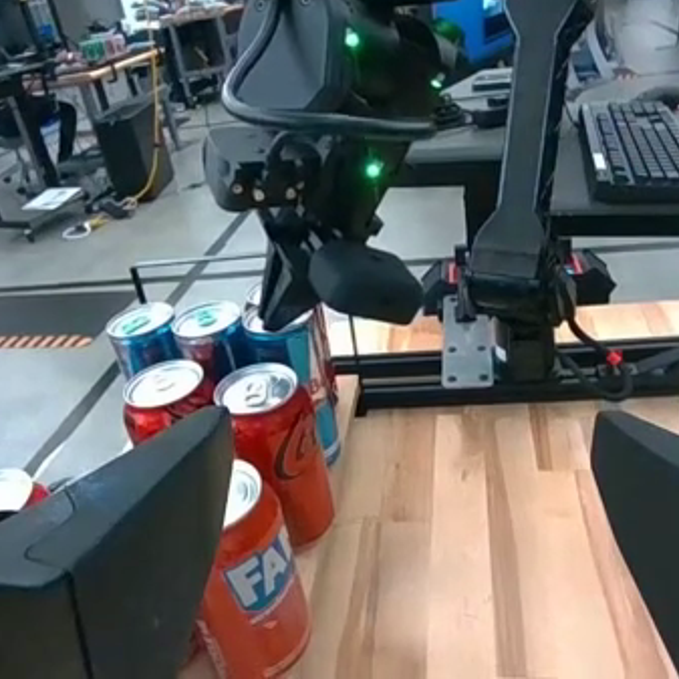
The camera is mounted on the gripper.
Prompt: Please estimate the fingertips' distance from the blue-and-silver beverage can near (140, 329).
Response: 16 inches

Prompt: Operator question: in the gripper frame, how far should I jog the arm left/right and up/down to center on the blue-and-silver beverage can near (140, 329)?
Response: 7 inches left; 5 inches down

